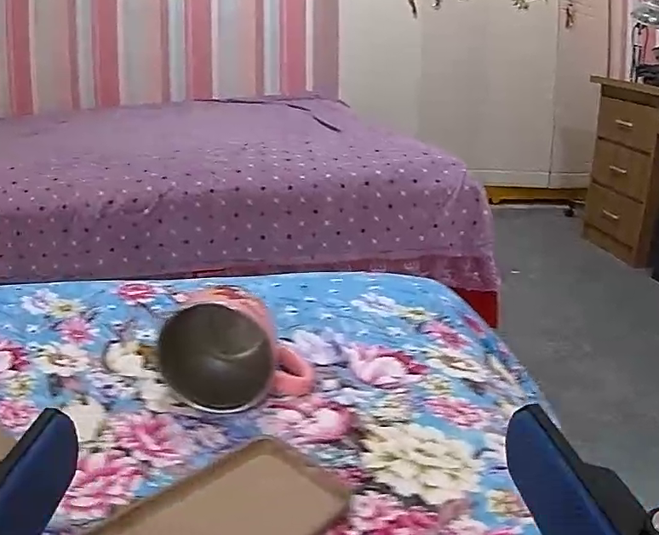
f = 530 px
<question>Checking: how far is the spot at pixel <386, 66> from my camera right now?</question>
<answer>2.31 m</answer>
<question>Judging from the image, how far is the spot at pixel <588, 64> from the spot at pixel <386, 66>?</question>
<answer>1.20 m</answer>
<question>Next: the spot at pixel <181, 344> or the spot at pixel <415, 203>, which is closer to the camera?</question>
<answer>the spot at pixel <181, 344></answer>
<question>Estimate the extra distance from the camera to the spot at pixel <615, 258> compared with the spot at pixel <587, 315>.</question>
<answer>0.47 m</answer>
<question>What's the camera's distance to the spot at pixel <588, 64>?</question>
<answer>2.50 m</answer>
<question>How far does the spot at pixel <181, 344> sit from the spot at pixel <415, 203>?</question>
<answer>0.80 m</answer>
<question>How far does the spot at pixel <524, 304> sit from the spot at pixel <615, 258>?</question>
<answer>0.73 m</answer>
